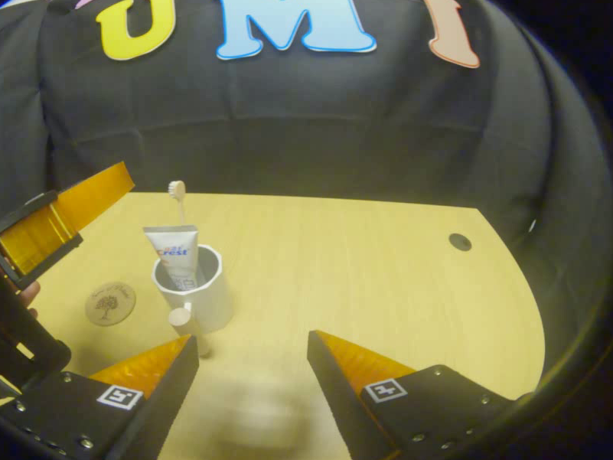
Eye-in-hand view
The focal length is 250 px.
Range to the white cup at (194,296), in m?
0.210 m.
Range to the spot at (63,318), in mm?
205 mm.
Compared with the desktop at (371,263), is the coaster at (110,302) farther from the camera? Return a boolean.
False
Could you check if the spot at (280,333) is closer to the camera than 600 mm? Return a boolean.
True
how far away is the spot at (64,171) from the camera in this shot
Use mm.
564 mm.
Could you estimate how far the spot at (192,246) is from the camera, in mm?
179 mm.
